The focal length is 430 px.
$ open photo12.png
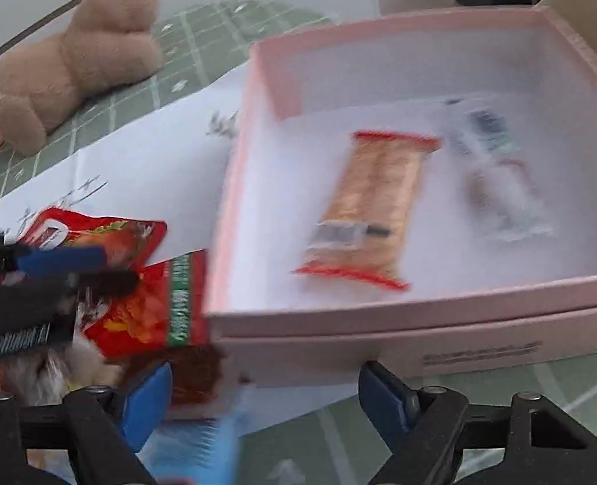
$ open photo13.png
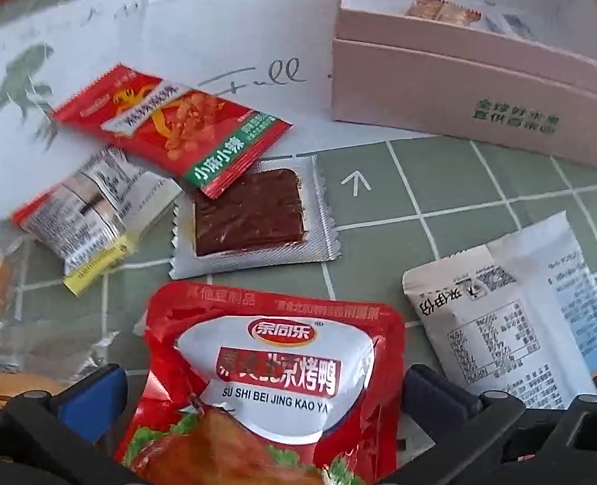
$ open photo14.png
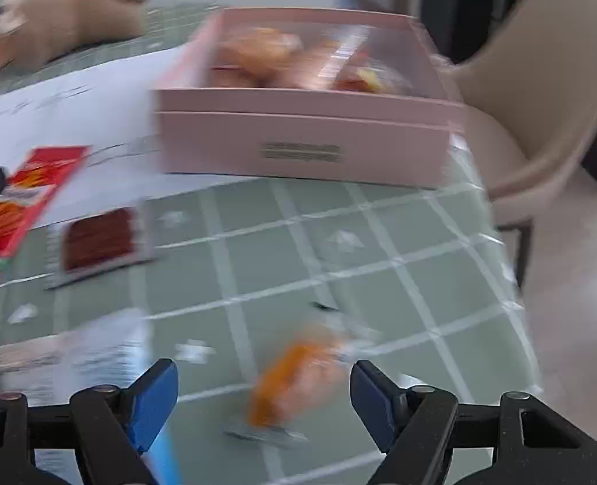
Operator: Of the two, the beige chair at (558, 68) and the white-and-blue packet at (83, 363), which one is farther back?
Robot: beige chair
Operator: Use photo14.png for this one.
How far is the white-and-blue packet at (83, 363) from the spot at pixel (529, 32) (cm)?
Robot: 108
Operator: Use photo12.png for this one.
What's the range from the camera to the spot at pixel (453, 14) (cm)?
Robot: 23
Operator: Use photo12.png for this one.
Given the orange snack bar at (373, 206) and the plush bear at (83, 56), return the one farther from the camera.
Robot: plush bear
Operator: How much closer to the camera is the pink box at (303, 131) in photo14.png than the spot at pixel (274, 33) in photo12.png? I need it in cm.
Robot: 13
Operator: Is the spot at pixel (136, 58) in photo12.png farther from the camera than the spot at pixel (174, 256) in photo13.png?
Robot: yes
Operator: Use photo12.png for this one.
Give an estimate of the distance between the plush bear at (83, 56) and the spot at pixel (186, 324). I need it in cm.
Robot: 32
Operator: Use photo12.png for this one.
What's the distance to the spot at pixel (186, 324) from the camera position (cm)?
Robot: 21
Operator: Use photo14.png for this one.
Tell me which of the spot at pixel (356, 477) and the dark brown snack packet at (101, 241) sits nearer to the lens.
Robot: spot at pixel (356, 477)
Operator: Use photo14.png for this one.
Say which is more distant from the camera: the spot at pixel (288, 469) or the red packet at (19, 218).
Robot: red packet at (19, 218)
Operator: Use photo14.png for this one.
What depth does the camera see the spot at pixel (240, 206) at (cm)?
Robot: 28
